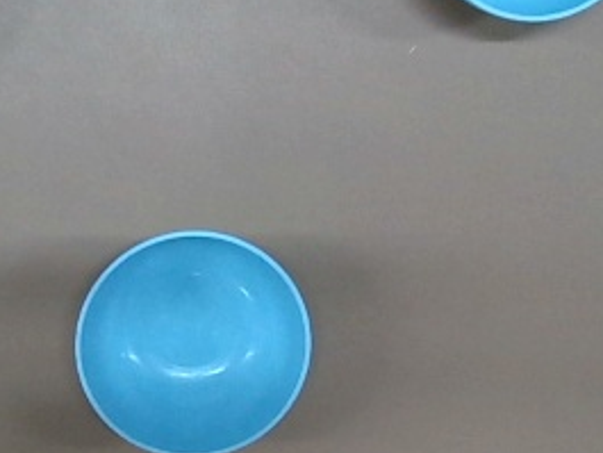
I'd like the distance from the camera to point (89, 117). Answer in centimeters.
That's 51.8 cm.

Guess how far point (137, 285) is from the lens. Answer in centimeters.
It's about 51.7 cm away.

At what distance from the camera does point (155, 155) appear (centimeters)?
Around 52.9 cm.

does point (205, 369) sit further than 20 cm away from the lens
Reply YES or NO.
YES

